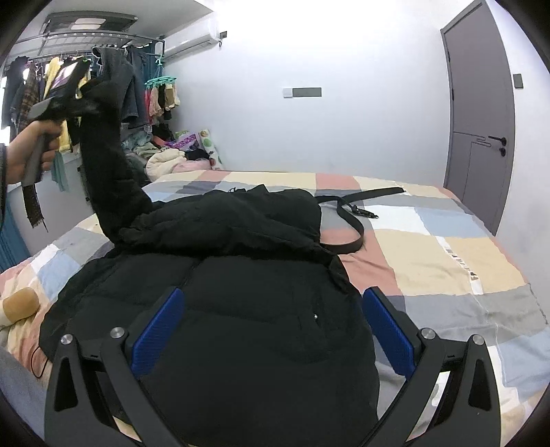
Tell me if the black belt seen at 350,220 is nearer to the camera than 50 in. Yes.
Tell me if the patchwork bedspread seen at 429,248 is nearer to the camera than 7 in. No.
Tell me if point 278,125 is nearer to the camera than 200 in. Yes.
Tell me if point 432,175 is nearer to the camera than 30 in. No.
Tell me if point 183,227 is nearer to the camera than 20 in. Yes.
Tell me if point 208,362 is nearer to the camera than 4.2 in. No.
